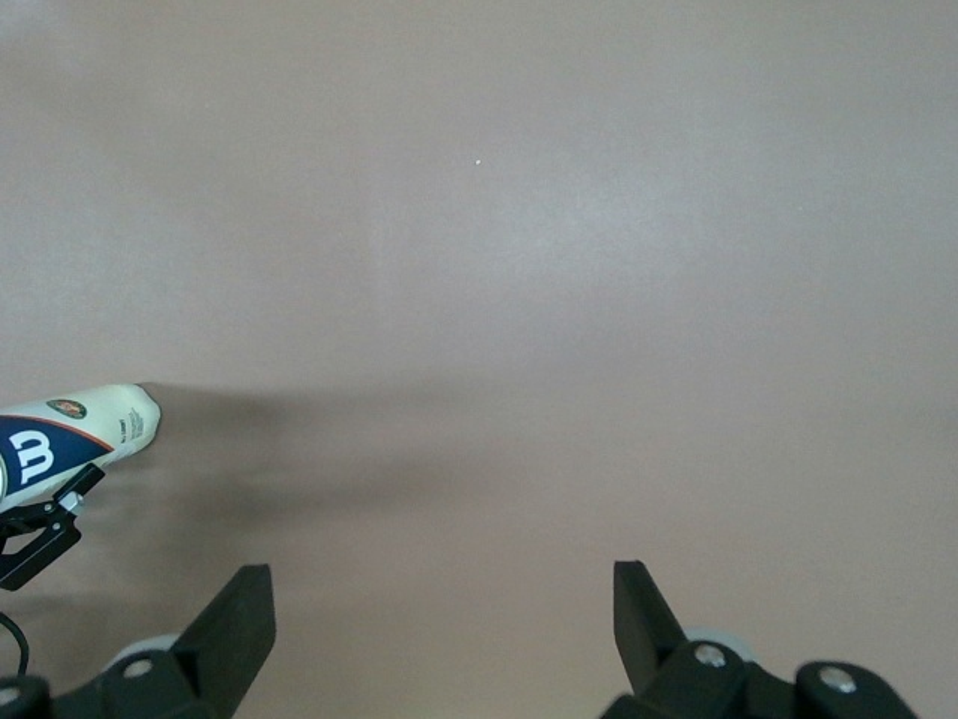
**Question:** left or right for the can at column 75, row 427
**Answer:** left

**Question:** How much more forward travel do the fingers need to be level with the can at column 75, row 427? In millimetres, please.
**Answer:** 306 mm

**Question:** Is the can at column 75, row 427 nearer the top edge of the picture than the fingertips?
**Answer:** yes

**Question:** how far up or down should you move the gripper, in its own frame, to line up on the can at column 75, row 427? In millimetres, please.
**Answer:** 29 mm down

